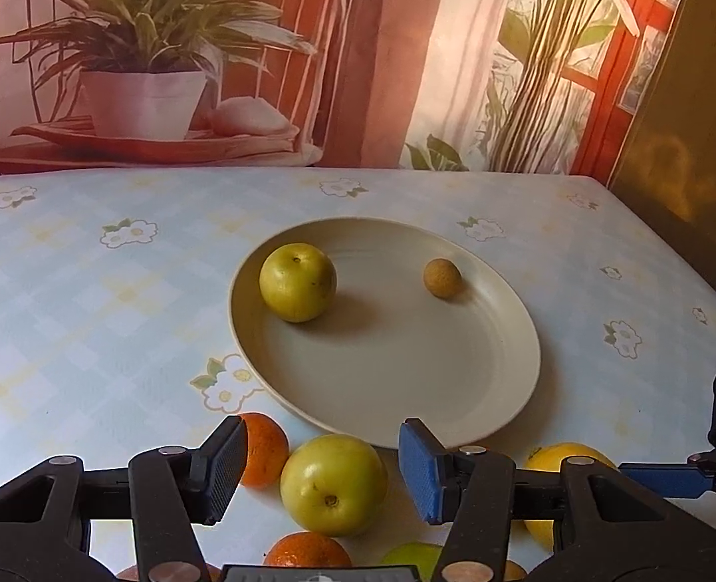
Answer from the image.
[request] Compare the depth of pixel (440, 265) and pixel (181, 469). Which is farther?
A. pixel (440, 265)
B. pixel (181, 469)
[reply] A. pixel (440, 265)
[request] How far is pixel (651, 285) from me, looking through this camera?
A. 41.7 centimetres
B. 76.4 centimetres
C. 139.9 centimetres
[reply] A. 41.7 centimetres
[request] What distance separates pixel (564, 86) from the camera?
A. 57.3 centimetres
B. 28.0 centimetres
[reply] A. 57.3 centimetres
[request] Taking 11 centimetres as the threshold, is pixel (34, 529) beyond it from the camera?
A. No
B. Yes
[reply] A. No
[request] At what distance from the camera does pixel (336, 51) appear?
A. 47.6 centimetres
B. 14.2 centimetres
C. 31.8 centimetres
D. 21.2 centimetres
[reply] A. 47.6 centimetres
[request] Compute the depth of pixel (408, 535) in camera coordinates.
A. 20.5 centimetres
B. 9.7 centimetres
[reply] A. 20.5 centimetres
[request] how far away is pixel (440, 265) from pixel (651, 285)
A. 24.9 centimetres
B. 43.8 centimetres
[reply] A. 24.9 centimetres
